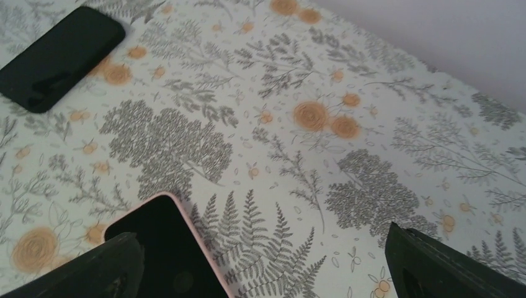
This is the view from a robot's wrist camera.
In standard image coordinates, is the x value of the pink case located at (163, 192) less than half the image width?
yes

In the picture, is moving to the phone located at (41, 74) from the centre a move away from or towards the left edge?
towards

